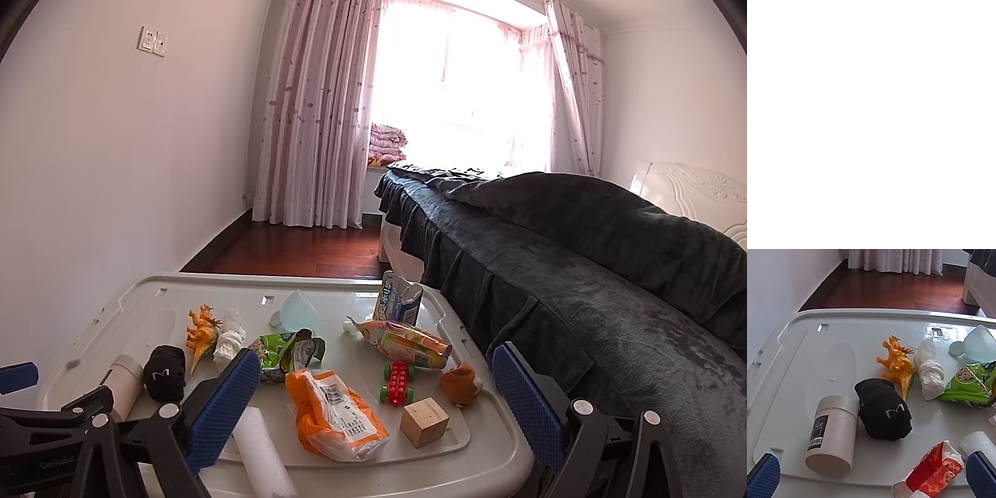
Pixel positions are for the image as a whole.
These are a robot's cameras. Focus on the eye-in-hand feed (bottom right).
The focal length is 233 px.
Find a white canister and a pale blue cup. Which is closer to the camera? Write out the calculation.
White canister: at (831, 436), depth ≈ 21.6 cm
Pale blue cup: at (978, 343), depth ≈ 34.5 cm
Compare the depths: 21.6 < 34.5
Answer: white canister
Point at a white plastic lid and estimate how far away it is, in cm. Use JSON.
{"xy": [782, 388], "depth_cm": 32.7}
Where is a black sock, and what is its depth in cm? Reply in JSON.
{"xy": [884, 411], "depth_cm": 24.2}
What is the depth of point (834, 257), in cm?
156.9
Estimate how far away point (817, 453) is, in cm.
20.4
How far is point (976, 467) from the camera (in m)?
0.10
